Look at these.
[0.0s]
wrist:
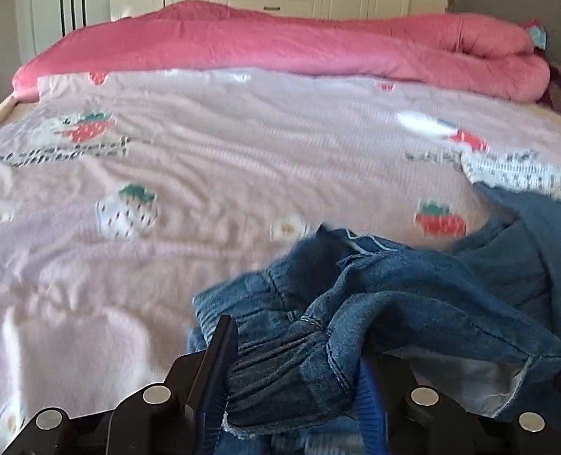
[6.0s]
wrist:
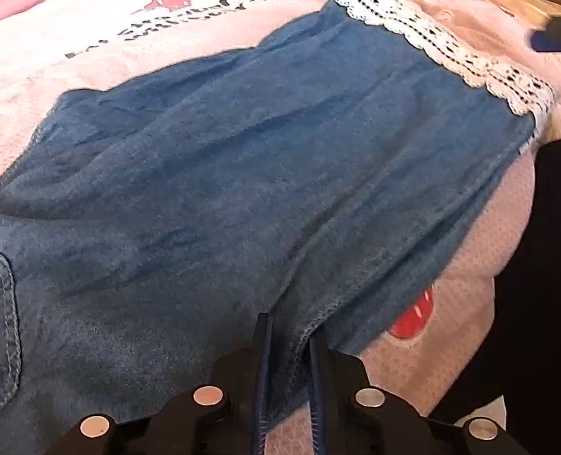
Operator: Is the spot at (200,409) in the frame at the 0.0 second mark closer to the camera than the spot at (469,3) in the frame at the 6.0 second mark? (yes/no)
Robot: Yes.
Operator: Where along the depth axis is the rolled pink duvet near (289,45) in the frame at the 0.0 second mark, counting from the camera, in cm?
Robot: About 73.7 cm.
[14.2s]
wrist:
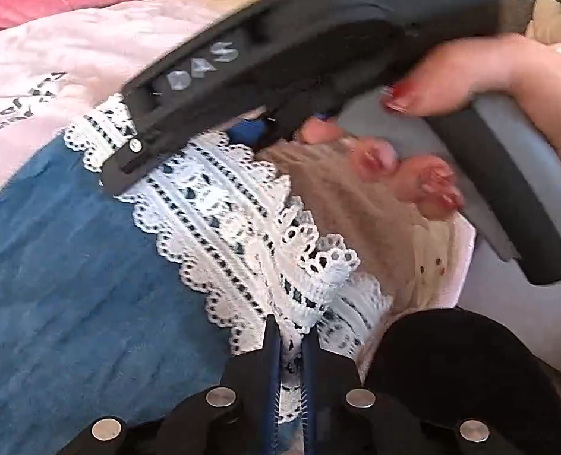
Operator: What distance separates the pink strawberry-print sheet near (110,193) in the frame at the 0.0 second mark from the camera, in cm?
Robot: About 33.4 cm.
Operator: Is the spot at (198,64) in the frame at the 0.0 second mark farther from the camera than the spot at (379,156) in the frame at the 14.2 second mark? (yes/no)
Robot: Yes.
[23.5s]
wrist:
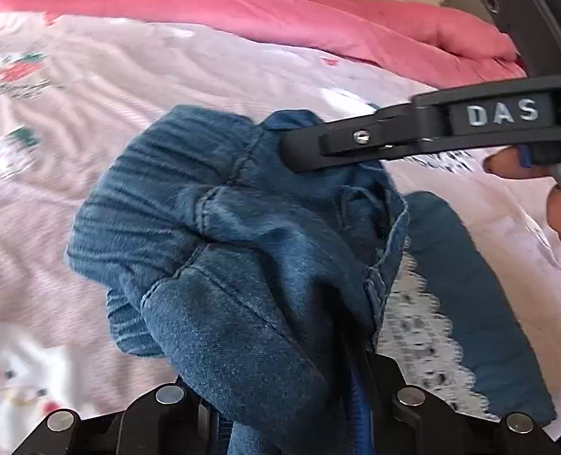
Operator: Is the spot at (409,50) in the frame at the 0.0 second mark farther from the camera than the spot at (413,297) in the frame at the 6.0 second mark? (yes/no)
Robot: Yes.
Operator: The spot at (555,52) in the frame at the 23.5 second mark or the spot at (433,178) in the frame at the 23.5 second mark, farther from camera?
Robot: The spot at (433,178) in the frame at the 23.5 second mark.
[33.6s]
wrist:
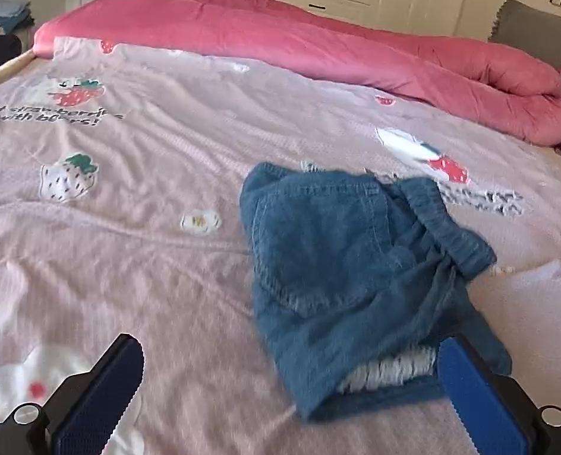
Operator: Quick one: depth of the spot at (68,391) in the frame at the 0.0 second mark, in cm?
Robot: About 16.5 cm.
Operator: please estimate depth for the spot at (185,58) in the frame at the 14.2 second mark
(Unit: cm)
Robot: About 9.8 cm.
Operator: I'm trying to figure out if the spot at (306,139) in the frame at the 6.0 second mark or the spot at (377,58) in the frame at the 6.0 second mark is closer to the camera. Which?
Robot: The spot at (306,139) in the frame at the 6.0 second mark.
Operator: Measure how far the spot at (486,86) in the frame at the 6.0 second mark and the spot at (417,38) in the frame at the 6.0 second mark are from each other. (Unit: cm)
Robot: About 6.7 cm.
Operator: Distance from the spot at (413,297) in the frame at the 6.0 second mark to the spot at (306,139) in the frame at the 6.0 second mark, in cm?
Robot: About 9.1 cm.
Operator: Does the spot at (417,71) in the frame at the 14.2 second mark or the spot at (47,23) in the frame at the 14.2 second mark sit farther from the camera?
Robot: The spot at (47,23) in the frame at the 14.2 second mark.
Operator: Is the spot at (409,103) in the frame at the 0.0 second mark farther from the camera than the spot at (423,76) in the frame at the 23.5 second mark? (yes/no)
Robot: No.
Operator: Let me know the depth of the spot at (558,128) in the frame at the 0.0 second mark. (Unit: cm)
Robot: About 68.3 cm.
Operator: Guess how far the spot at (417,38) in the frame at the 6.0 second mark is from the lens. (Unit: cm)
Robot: About 24.3 cm.
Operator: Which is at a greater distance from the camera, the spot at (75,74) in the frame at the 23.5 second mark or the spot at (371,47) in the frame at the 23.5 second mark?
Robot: The spot at (371,47) in the frame at the 23.5 second mark.
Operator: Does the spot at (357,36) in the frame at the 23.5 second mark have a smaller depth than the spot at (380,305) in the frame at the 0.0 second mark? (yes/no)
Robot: No.
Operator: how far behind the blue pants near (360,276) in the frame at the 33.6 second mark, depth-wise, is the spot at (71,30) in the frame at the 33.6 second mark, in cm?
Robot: About 44.2 cm.
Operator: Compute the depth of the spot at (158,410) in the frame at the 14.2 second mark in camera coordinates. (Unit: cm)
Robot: About 11.7 cm.
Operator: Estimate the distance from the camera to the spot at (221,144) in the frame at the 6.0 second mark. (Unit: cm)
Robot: About 17.1 cm.
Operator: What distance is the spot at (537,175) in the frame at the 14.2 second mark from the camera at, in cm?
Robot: About 10.2 cm.
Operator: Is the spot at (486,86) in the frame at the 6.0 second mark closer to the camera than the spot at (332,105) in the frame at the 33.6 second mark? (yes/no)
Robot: Yes.
